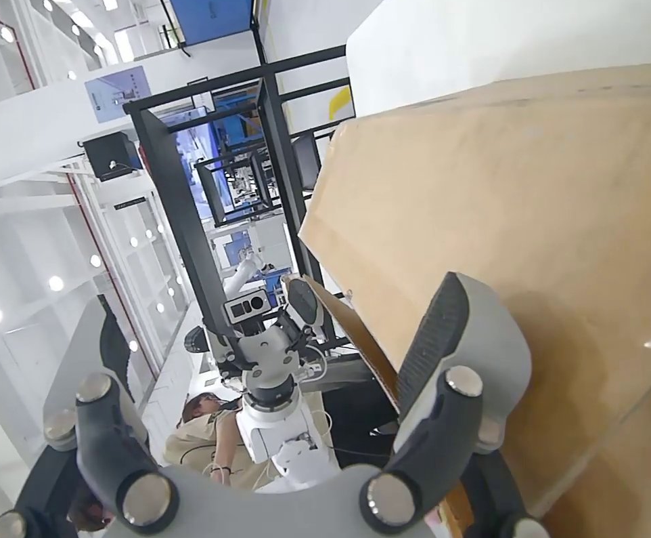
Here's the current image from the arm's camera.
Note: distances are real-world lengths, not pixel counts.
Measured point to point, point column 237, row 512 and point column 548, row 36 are 0.363 metres apart.
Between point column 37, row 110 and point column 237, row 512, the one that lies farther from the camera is point column 37, row 110.
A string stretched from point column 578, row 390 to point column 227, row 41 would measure 4.350 metres.
